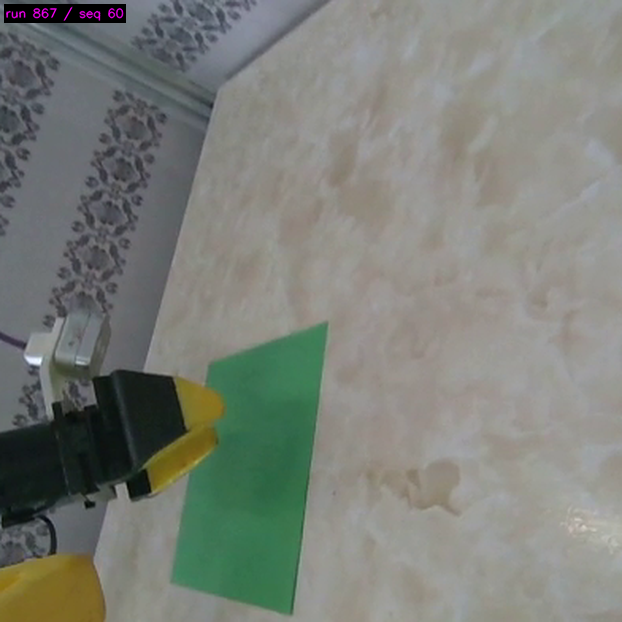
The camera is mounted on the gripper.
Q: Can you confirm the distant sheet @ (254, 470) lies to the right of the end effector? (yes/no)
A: No
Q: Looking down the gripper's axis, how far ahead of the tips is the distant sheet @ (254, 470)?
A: 32cm
